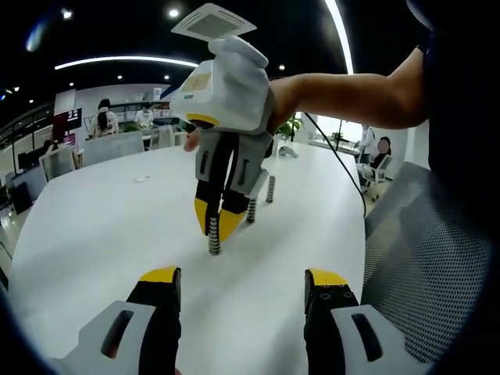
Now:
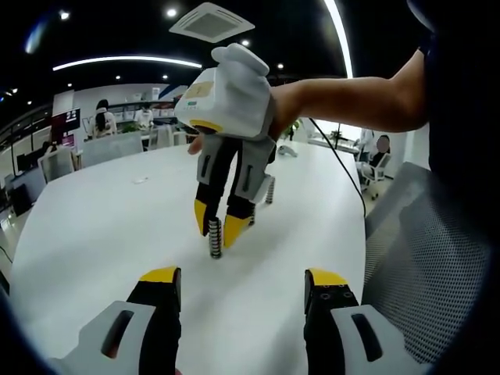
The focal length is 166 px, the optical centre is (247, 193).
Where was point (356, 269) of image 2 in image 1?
[356, 269]
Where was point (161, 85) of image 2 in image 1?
[162, 85]
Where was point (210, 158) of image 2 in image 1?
[208, 155]
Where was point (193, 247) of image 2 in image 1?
[193, 246]
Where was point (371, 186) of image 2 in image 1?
[372, 187]
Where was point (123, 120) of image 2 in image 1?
[125, 120]
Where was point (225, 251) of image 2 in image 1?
[224, 249]
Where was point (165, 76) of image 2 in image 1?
[166, 77]
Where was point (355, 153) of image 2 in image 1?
[356, 155]
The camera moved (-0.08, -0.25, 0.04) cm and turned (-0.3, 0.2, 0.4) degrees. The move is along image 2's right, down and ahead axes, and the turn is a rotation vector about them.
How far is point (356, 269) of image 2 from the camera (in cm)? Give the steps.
Same point in image 1: (356, 269)
Lens distortion: too large to triangulate
Estimated depth: about 18.1 cm
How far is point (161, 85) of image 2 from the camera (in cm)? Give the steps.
Same point in image 1: (162, 85)
Lens distortion: too large to triangulate
Estimated depth: about 353.9 cm
